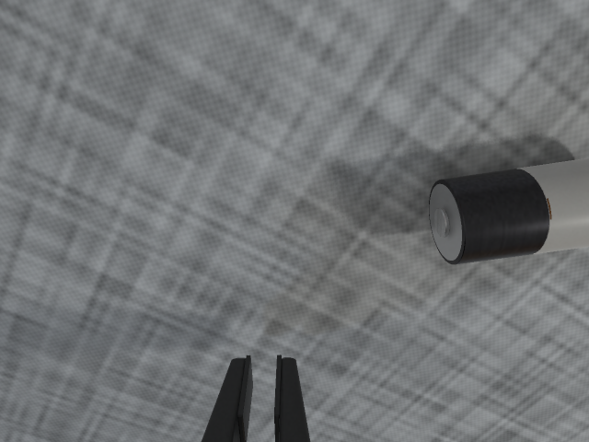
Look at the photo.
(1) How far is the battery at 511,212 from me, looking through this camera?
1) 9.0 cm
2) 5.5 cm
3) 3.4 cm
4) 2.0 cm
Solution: 1)
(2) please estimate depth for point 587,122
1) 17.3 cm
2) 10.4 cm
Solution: 2)
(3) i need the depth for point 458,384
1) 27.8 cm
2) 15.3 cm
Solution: 2)
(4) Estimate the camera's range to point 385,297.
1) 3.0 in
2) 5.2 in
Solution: 2)
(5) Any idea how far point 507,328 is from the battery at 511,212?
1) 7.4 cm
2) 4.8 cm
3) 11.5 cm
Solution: 1)
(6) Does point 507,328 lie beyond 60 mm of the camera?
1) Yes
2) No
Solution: 1)
